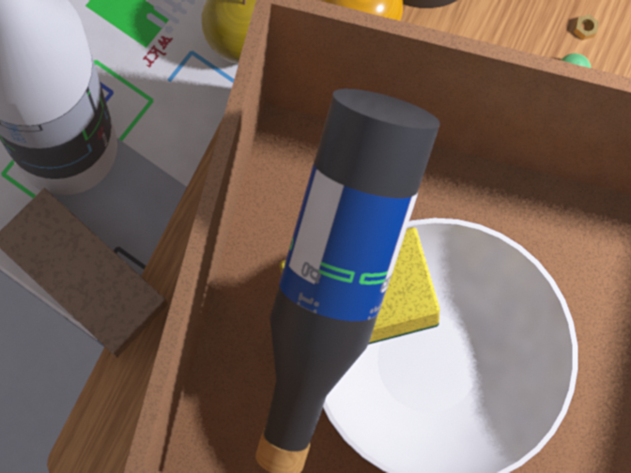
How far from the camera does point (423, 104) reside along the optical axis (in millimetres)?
764

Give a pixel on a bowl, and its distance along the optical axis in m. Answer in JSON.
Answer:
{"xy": [465, 365], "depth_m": 0.790}

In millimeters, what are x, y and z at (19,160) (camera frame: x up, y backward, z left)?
(51, -748, 200)

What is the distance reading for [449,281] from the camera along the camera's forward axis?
2.598 ft

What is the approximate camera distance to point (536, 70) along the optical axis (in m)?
0.67

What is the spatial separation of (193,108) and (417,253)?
0.760 ft

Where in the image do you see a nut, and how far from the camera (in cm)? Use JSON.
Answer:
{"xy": [590, 22], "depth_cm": 86.4}

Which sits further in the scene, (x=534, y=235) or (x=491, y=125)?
(x=534, y=235)

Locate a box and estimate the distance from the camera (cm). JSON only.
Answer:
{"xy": [80, 272], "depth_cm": 77.0}

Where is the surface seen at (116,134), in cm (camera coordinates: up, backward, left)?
(7.5, -82.1, 14.7)

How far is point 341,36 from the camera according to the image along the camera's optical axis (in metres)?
0.69

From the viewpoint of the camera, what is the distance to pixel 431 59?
0.69 metres

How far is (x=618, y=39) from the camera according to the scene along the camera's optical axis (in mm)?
867

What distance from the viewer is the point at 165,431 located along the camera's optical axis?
689 millimetres

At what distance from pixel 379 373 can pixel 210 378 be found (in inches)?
4.66

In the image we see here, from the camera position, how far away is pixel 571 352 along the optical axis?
73.4 cm

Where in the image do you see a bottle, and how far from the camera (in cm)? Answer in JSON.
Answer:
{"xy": [341, 259], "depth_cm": 60.5}

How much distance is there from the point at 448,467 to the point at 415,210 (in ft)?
0.62

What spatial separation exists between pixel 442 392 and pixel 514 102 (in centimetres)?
20.8
